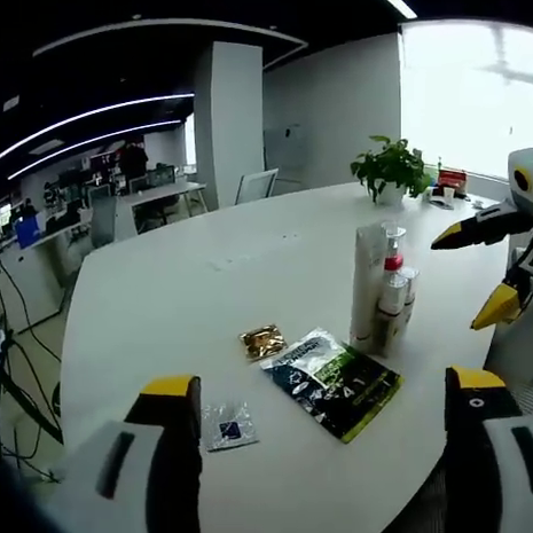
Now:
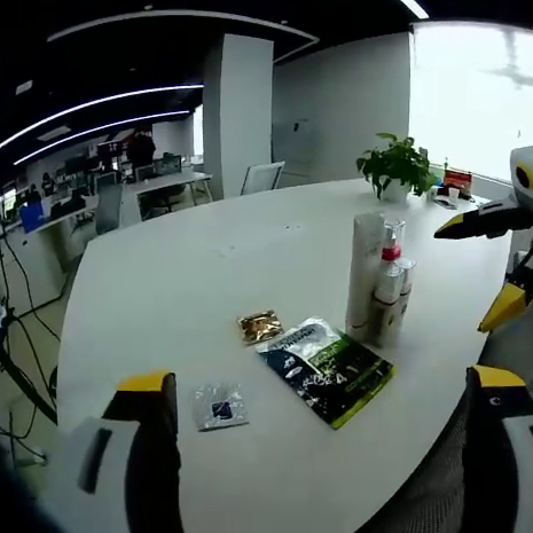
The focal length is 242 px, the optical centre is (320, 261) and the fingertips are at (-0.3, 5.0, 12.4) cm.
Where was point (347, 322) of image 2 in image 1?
[352, 334]
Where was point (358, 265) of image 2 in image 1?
[361, 277]
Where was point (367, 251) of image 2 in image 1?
[370, 263]
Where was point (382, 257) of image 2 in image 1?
[384, 267]
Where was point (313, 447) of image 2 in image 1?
[324, 462]
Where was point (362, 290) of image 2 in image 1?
[367, 302]
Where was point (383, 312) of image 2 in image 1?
[388, 323]
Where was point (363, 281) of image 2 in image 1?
[368, 293]
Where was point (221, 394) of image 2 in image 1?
[228, 414]
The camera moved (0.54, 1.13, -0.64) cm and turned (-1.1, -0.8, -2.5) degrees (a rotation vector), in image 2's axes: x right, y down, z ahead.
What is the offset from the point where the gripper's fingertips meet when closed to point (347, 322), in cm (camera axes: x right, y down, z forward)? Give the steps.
Match in image 1: (352, 334)
Lens distortion: small
With the camera's turn undone = (352, 334) rotated by (1.1, 0.8, 2.5) degrees = (352, 330)
Shift in y = 330 − 322 = 8 px, too small to triangulate
Depth by eye ≈ 32.6 cm
Right of the camera ≈ 3.8 cm
Down from the camera ≈ 8.5 cm
Offset = (right, down, depth) − fingertips = (3.8, 8.5, 32.6) − (-0.3, 5.0, 12.4) = (4.1, 3.5, 20.2) cm
Between the fingers? no
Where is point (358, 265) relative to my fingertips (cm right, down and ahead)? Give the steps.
Match in image 1: (361, 277)
Lens distortion: small
With the camera's turn undone = (361, 277) rotated by (1.1, 0.8, 2.5) degrees = (364, 274)
Shift in y = 274 − 265 = 9 px, too small to triangulate
Depth by eye ≈ 27.5 cm
Right of the camera = (x − centre x) × depth ÷ focal length = (358 − 320) × 27.5 ÷ 242 = 4.3 cm
Down from the camera = (y − centre y) × depth ÷ focal length = (265 − 261) × 27.5 ÷ 242 = 0.5 cm
Offset = (right, down, depth) − fingertips = (4.3, 0.5, 27.5) − (-0.3, 5.0, 12.4) = (4.6, -4.5, 15.1) cm
Between the fingers? no
